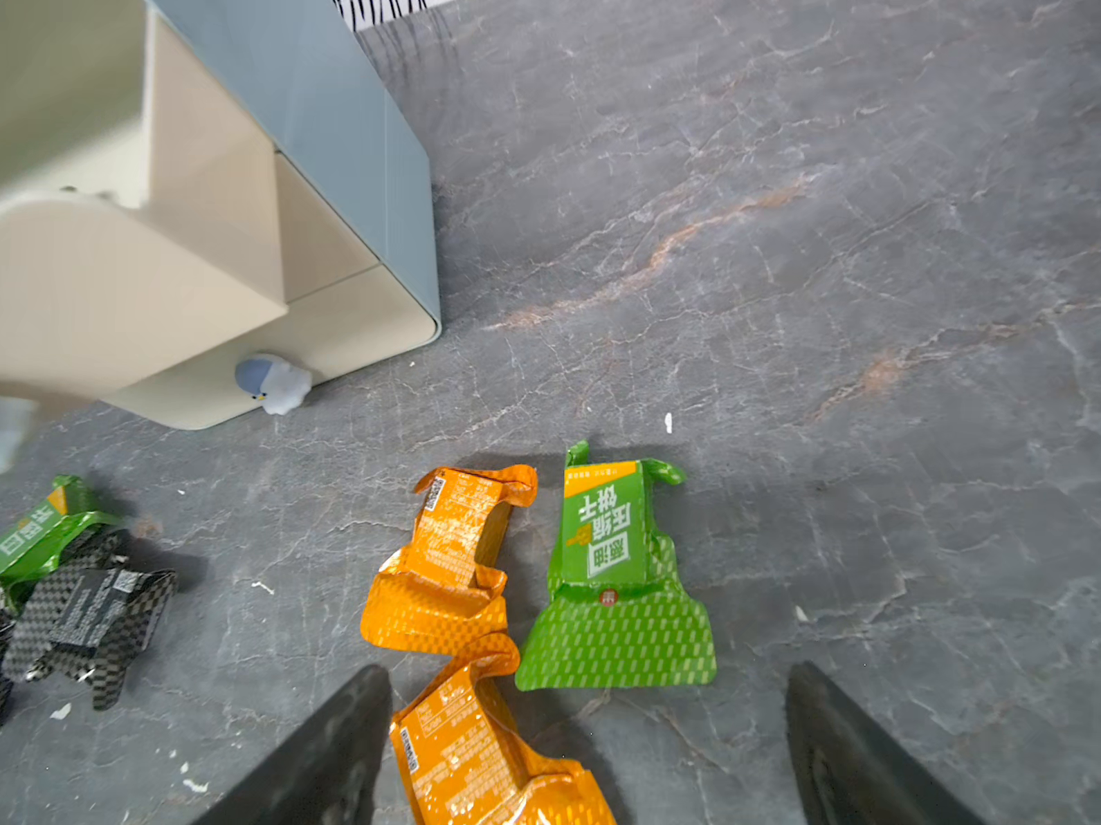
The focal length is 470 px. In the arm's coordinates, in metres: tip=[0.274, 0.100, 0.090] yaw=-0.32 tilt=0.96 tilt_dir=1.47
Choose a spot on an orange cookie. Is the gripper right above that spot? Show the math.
Orange cookie: at (479, 761)
Spot straight below the gripper: (652, 671)
Error right in the picture ≈ -0.058 m
Error up in the picture ≈ -0.025 m
Picture right, in the arm's axes = (cos(yaw), sin(yaw)) = (cos(-0.32), sin(-0.32)) = (0.949, -0.315)
Picture up, in the arm's axes = (-sin(yaw), cos(yaw)) = (0.315, 0.949)
Move = error right · picture right + error up · picture up = -0.058 · (0.949, -0.315) + (-0.025) · (0.315, 0.949) = (-0.063, -0.005) m
Target = tip + move = (0.274, 0.100) + (-0.063, -0.005) = (0.211, 0.095) m
Length of the move = √((-0.063)² + (-0.005)²) = 0.063 m
Lined up (within 0.02 m)? 0.063 ≥ 0.02, so no
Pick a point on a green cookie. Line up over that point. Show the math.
Green cookie: at (612, 581)
Spot straight below the gripper: (652, 671)
Error right in the picture ≈ -0.012 m
Error up in the picture ≈ 0.027 m
Picture right, in the arm's axes = (cos(yaw), sin(yaw)) = (cos(-0.32), sin(-0.32)) = (0.949, -0.315)
Picture up, in the arm's axes = (-sin(yaw), cos(yaw)) = (0.315, 0.949)
Move = error right · picture right + error up · picture up = -0.012 · (0.949, -0.315) + 0.027 · (0.315, 0.949) = (-0.003, 0.029) m
Target = tip + move = (0.274, 0.100) + (-0.003, 0.029) = (0.271, 0.129) m
Length of the move = √((-0.003)² + 0.029²) = 0.029 m
Lined up already (within 0.02 m)? 0.029 ≥ 0.02, so no
